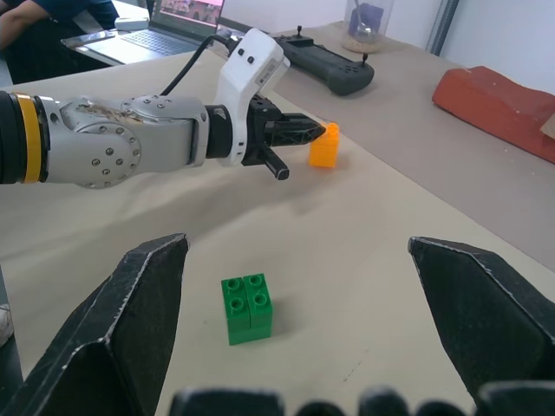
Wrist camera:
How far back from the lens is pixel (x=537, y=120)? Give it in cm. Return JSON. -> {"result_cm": 43.9}
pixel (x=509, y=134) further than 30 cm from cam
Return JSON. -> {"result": true}
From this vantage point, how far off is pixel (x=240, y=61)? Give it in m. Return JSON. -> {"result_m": 0.292}
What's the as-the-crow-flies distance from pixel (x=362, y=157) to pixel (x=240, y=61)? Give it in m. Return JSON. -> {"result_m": 0.195}
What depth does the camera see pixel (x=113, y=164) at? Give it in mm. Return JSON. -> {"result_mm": 247}
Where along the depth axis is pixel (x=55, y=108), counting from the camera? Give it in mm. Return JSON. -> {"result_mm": 224}
